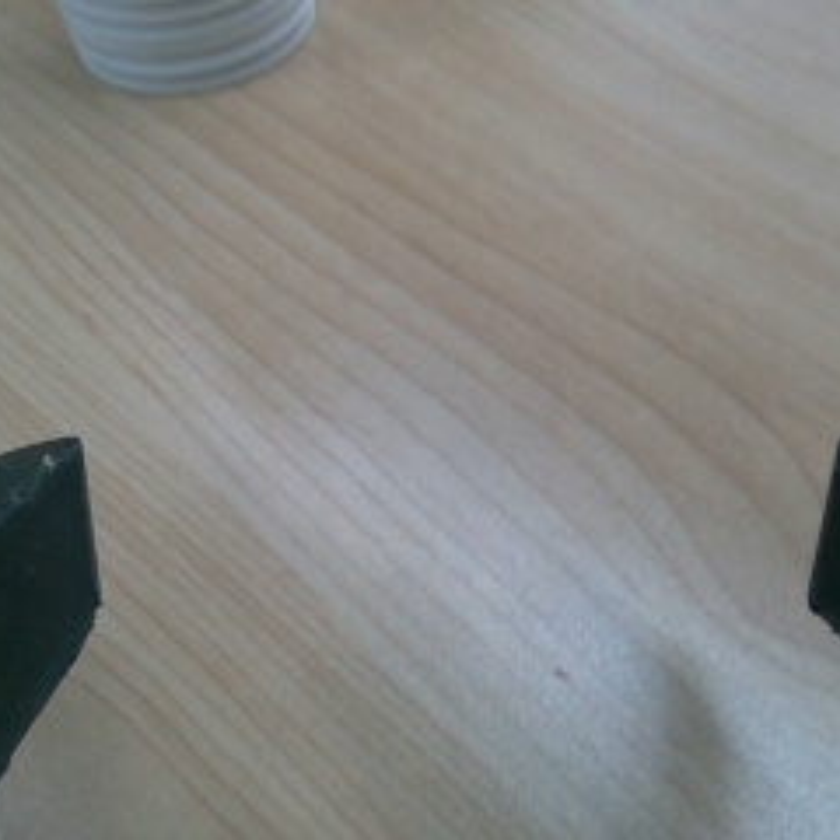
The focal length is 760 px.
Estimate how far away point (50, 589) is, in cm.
8.0
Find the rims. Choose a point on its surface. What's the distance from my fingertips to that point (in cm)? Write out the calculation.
Where the fingertips would meet: at (443, 463), depth: about 11.2 cm
Rims: at (187, 40), depth: about 19.9 cm
Forward = object depth - fingertip depth = 19.9 - 11.2 = 8.7 cm
Right of the fingertips: about -6.0 cm
Down from the fingertips: about -10.6 cm
Distance = sqrt(forward^2 + right^2 + down^2) = sqrt(8.7^2 + (-6.0)^2 + (-10.6)^2) = 15.0 cm
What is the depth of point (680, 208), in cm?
17.6
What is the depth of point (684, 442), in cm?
14.4
